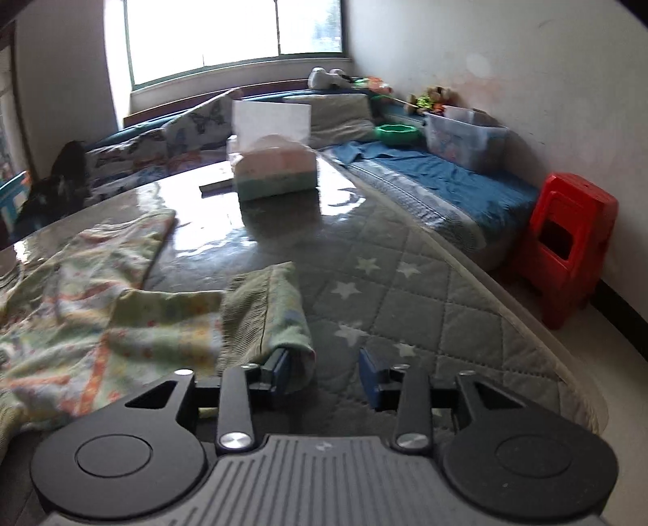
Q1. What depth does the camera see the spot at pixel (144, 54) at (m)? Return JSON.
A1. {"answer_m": 1.737}

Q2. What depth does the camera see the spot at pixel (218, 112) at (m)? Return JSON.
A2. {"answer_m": 1.592}

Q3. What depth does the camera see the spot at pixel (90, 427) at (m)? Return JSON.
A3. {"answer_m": 0.047}

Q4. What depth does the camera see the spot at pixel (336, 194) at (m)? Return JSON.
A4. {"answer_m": 0.397}

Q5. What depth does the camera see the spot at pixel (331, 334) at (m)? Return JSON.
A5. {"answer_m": 0.208}

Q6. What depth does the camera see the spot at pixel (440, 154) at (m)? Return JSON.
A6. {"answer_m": 1.484}

